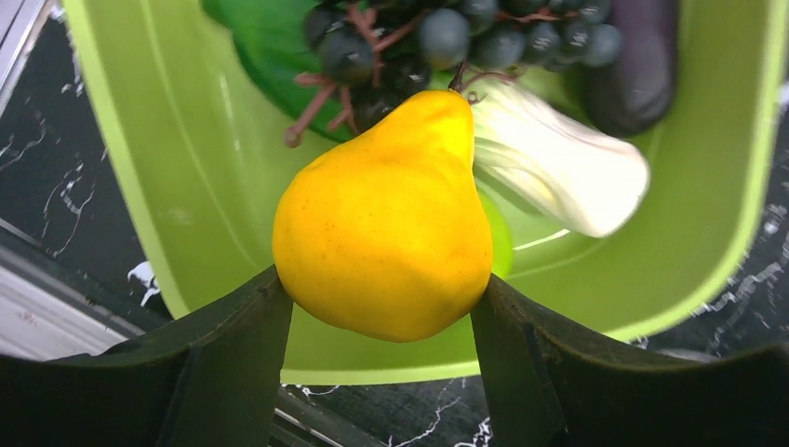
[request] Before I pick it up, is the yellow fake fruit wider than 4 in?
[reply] No
